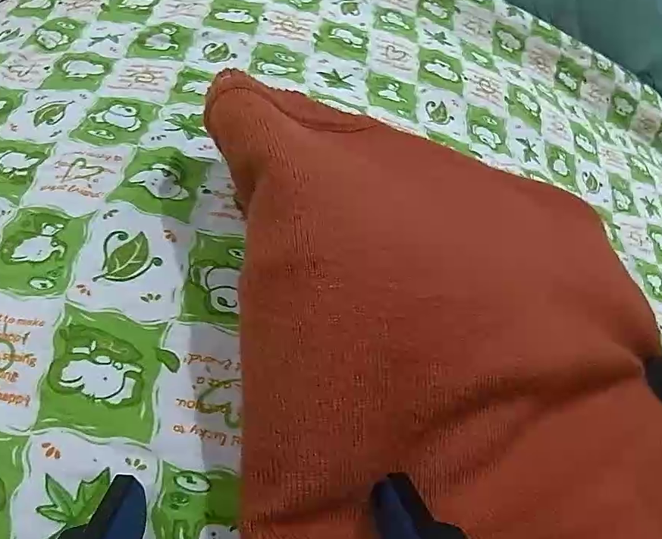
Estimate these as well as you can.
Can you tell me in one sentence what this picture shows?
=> A rust-orange knitted garment lies on a green and white checked sheet printed with cartoon animals and leaves, with dark gripper tips at the bottom edge.
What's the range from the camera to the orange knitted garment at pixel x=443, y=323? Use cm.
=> About 13.2 centimetres
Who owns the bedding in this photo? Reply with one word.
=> Unknown
